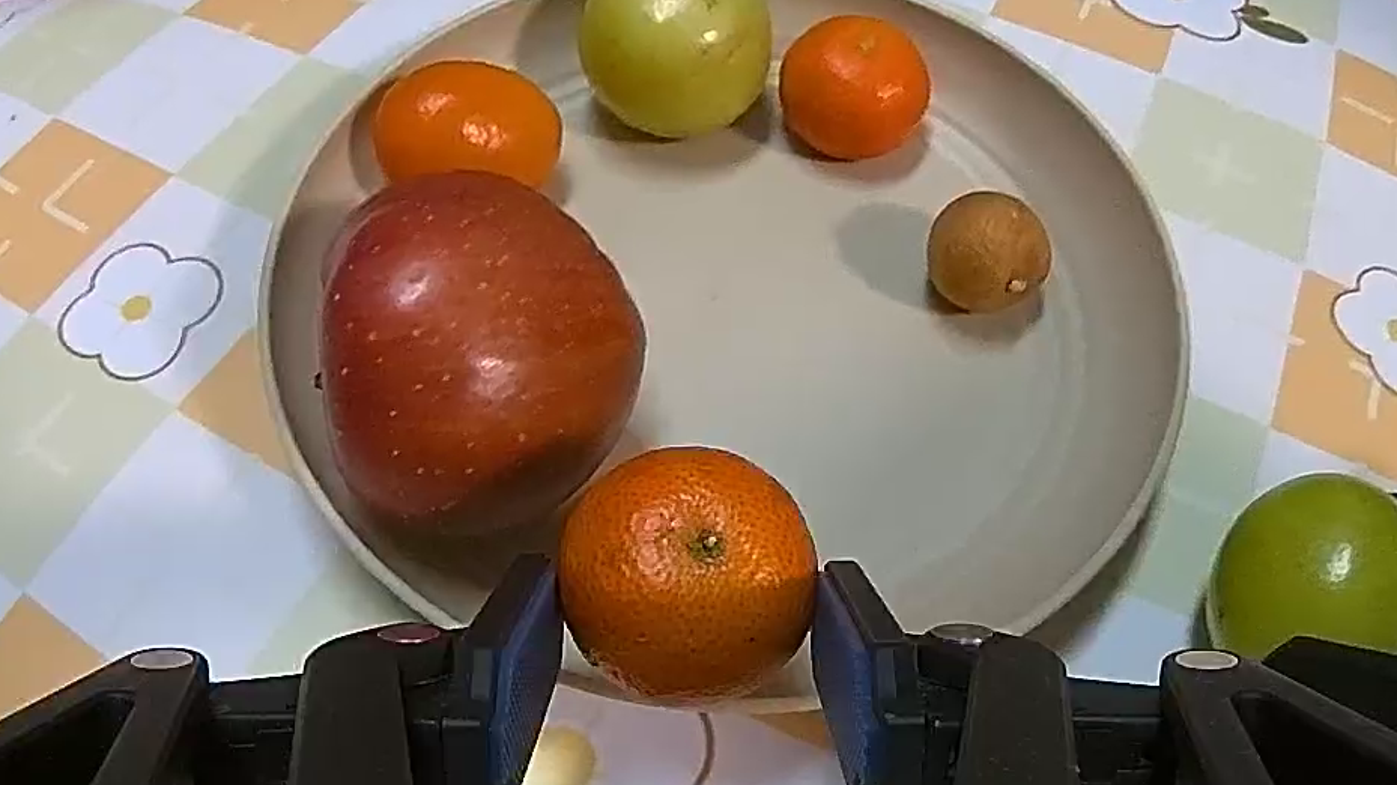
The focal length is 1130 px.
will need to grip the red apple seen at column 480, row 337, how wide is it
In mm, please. 56 millimeters
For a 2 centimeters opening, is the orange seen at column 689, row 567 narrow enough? No
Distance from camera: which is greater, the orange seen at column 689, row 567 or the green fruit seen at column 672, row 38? The green fruit
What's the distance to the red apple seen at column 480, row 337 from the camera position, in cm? 18.1 centimeters
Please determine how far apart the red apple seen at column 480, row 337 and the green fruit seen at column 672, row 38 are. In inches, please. 4.2 inches
